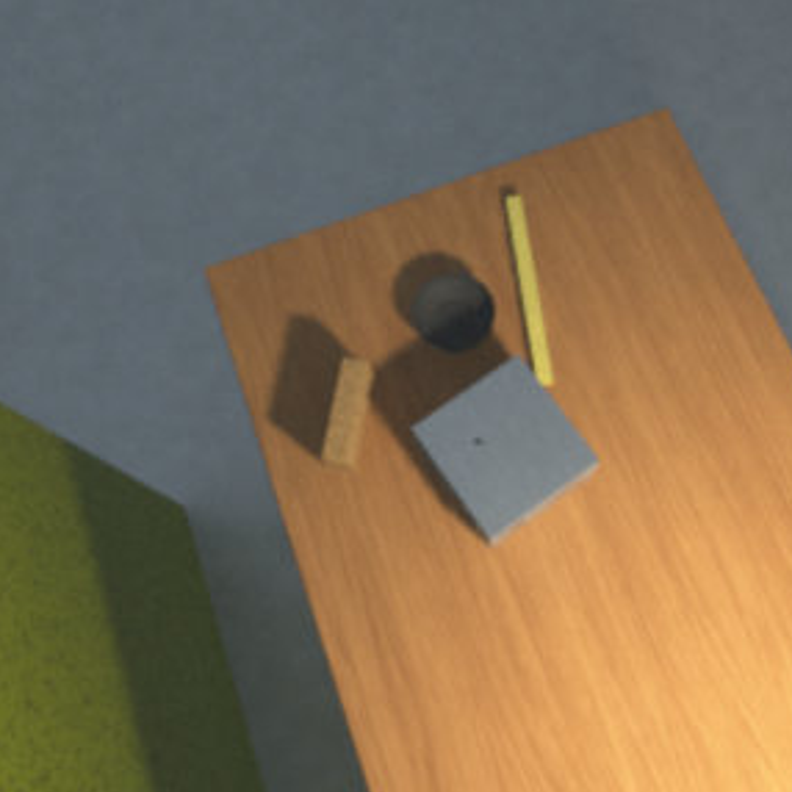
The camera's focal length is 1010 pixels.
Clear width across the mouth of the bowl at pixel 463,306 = 0.08 m
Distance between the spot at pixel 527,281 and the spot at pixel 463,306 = 0.07 m
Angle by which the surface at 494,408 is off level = 0°
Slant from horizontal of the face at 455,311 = 3°
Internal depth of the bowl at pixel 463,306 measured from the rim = 0.02 m
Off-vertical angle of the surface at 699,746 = 90°
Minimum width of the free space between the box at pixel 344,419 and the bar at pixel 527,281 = 0.16 m
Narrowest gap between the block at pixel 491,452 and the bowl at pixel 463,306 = 0.04 m
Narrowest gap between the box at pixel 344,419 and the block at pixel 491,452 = 0.05 m
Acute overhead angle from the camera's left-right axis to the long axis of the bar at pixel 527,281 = 83°
